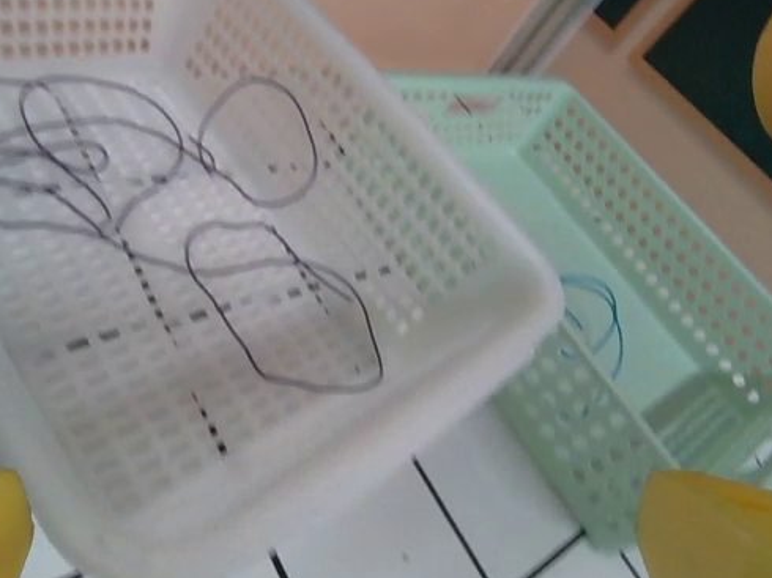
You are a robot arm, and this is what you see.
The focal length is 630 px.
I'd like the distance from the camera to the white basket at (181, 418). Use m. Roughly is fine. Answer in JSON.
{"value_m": 0.29}
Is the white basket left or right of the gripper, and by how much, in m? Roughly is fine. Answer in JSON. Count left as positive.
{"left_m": 0.07}
